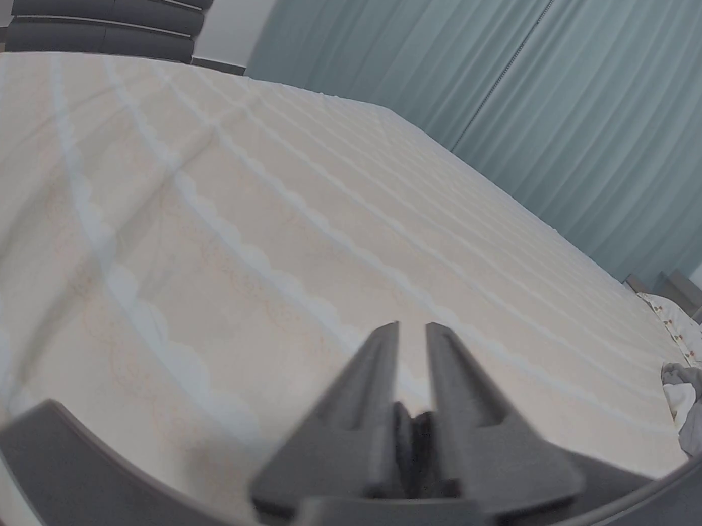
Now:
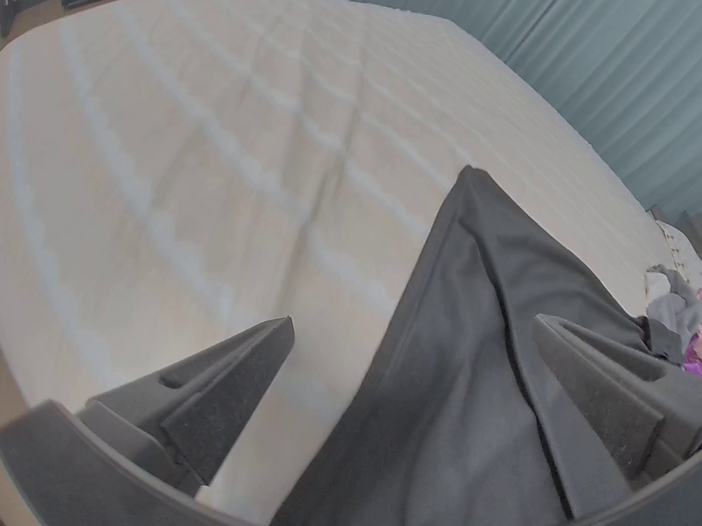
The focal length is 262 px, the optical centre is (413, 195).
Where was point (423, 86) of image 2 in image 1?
[306, 192]
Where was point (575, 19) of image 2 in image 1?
[521, 96]
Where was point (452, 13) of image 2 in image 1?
[394, 101]
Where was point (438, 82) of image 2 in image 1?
[341, 182]
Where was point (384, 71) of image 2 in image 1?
[233, 169]
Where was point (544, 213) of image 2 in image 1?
[535, 405]
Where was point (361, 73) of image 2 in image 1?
[175, 174]
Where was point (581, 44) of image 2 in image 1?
[530, 121]
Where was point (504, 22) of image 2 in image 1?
[448, 107]
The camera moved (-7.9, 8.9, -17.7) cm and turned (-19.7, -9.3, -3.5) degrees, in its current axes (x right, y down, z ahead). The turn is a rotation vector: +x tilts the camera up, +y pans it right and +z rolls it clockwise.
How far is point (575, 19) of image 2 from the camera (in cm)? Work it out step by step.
Match in image 1: (521, 96)
Lens distortion: too large to triangulate
Depth by eye ~ 105.2 cm
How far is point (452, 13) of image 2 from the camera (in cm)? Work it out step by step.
Match in image 1: (394, 101)
Lens distortion: too large to triangulate
Depth by eye ~ 131.4 cm
